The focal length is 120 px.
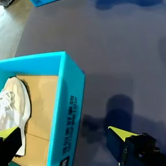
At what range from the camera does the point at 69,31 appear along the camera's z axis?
0.427 metres

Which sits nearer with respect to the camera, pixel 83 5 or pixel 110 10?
pixel 110 10

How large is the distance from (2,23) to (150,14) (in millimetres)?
2946

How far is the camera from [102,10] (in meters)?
0.415

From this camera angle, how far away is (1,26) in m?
2.084

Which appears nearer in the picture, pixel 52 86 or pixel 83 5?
pixel 52 86

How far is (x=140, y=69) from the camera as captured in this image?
32.3 centimetres

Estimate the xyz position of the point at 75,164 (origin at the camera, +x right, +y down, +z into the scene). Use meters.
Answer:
(-0.013, 0.240, 0.300)

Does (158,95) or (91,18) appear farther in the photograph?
(91,18)

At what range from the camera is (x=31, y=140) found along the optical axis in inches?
13.76

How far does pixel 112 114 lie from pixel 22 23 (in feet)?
7.264

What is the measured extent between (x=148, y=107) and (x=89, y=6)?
0.434 meters

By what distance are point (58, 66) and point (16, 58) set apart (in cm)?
11.4

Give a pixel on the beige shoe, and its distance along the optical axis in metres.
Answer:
(8,106), 0.312 metres

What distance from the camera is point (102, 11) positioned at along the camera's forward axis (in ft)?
1.351

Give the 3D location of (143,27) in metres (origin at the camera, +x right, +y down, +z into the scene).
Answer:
(0.215, -0.188, 0.352)

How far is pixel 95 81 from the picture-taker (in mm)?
352

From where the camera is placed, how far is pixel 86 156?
300 millimetres
